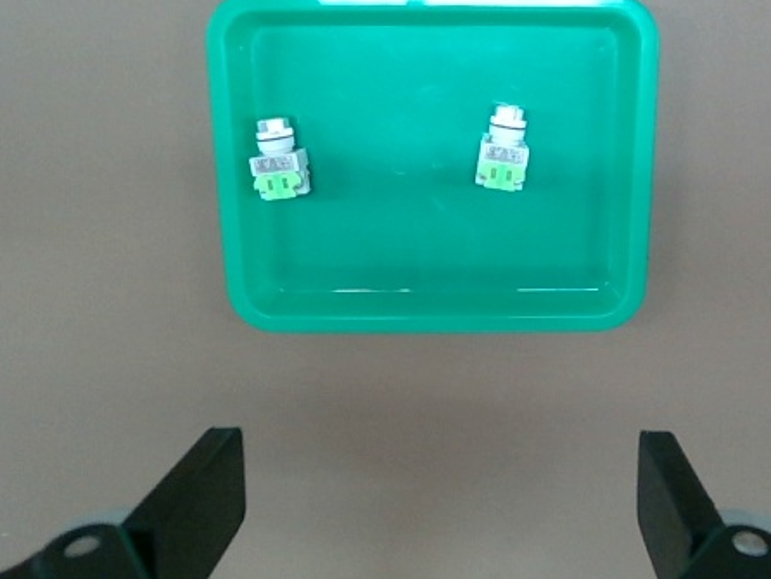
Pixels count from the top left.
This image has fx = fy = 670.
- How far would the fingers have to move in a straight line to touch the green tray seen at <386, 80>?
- Around 0.395 metres to the green tray seen at <386, 80>.
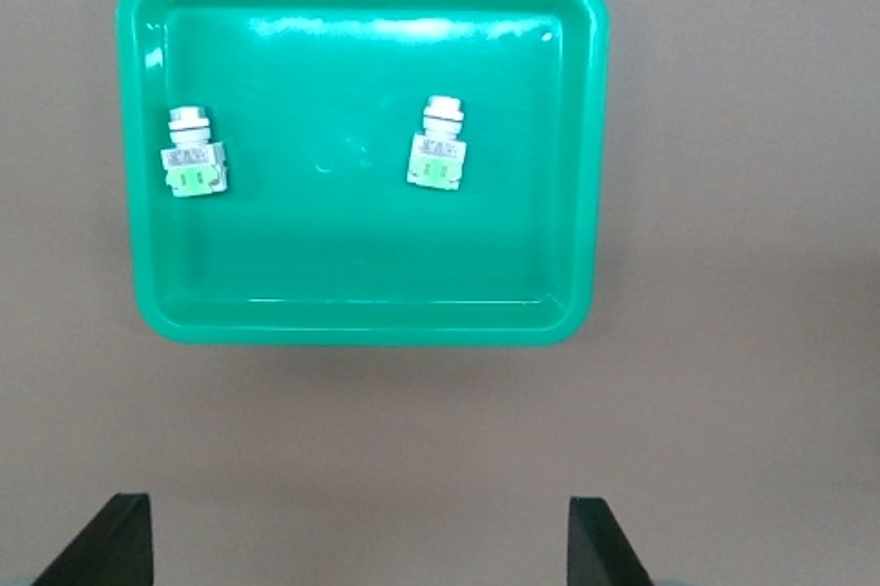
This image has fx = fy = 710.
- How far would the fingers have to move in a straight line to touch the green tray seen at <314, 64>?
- Around 0.396 metres to the green tray seen at <314, 64>.
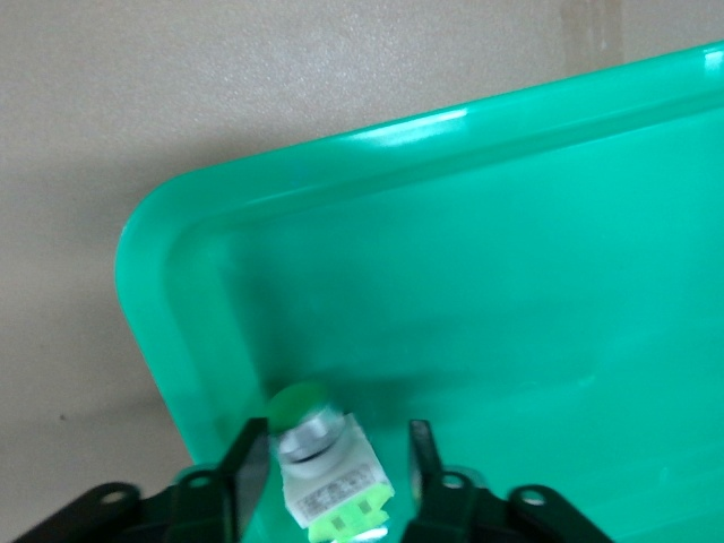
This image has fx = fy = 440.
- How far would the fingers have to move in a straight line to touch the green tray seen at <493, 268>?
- Around 0.092 metres to the green tray seen at <493, 268>.
